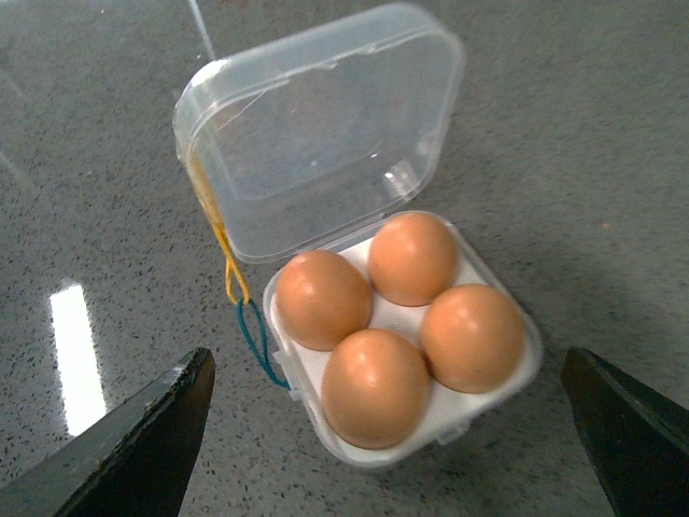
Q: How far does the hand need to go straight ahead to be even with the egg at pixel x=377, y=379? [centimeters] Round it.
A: I'd say 3 centimeters.
